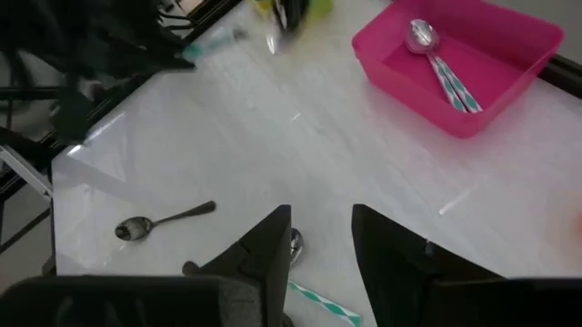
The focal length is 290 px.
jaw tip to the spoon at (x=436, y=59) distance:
35.9 centimeters
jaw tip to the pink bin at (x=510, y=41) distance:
35.3 centimeters
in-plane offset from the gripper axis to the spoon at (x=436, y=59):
17.7 centimeters to the right, then 5.2 centimeters up
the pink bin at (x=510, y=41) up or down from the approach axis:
up
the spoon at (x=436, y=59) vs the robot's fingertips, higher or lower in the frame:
higher
